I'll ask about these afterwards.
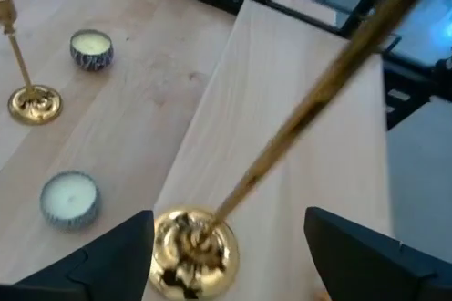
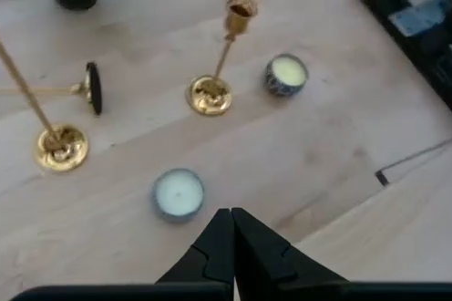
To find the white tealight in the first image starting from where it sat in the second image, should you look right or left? left
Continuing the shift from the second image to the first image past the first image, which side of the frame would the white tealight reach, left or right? left
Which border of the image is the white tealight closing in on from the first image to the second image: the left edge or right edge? right edge
